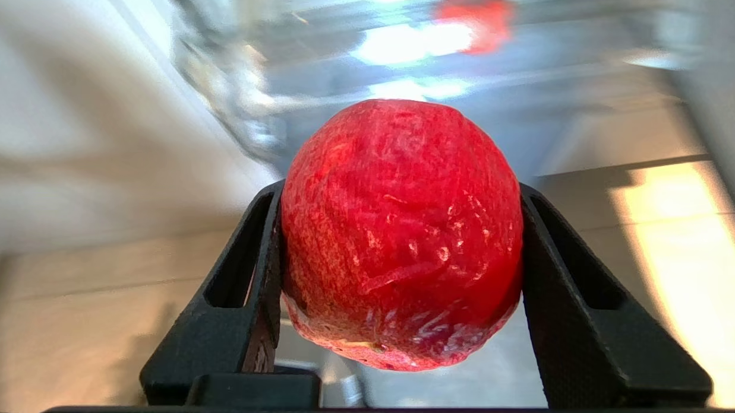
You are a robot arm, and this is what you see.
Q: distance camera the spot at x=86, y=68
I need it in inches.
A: about 23.0 in
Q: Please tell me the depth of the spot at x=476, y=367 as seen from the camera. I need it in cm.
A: about 107.7 cm
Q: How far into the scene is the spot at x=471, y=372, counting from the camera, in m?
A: about 1.075 m
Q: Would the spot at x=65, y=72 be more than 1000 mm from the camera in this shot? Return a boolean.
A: false
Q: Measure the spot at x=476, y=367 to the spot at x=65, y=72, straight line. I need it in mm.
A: about 1125 mm
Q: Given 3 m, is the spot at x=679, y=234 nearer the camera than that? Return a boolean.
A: true
